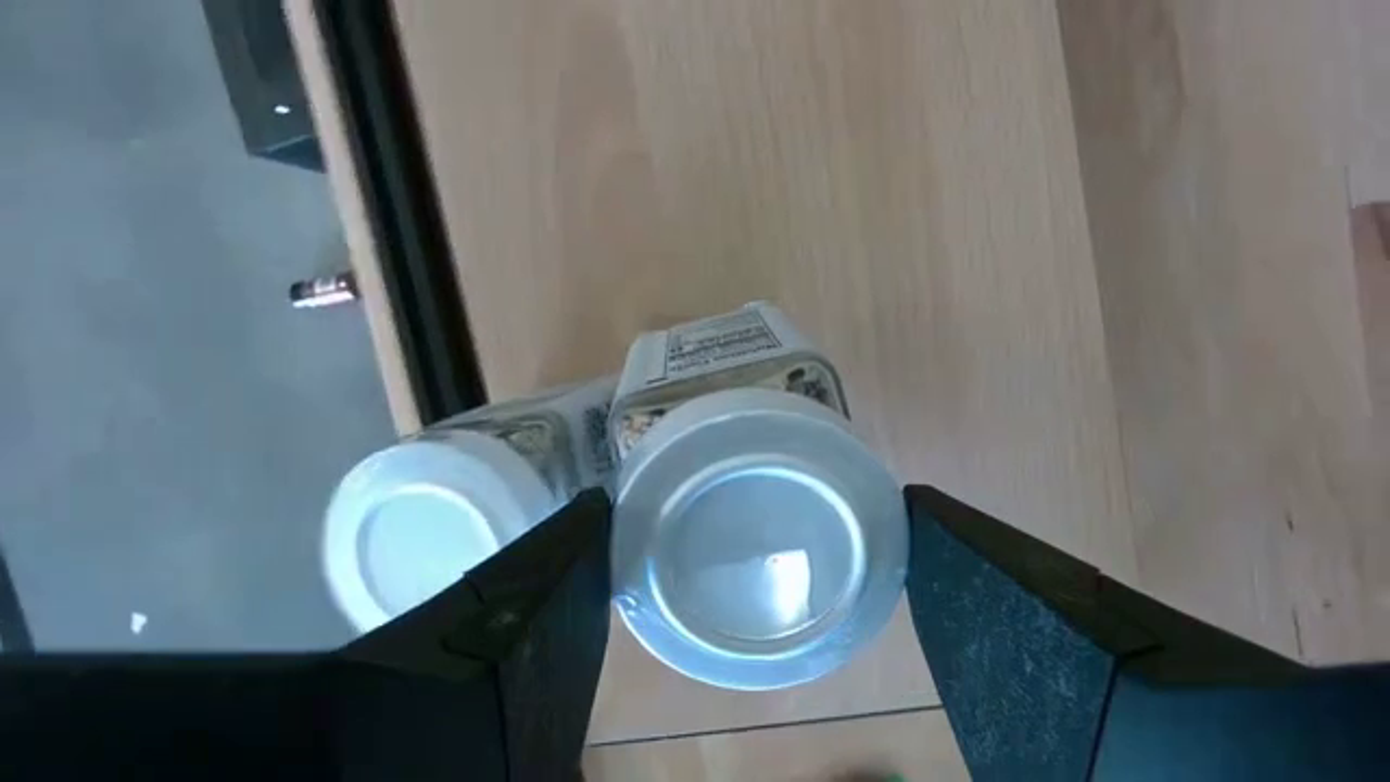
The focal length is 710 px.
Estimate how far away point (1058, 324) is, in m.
0.21
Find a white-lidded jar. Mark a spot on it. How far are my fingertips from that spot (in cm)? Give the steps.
Where the fingertips would meet: pixel (765, 519), depth: about 11.0 cm
White-lidded jar: pixel (761, 511), depth: about 9.4 cm
Forward = object depth - fingertip depth = 9.4 - 11.0 = -1.6 cm
Right of the fingertips: about -0.2 cm
Down from the fingertips: about -0.4 cm
Total distance = sqrt(forward^2 + right^2 + down^2) = sqrt((-1.6)^2 + (-0.2)^2 + (-0.4)^2) = 1.7 cm
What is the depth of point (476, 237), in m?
0.23
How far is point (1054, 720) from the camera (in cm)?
6.6
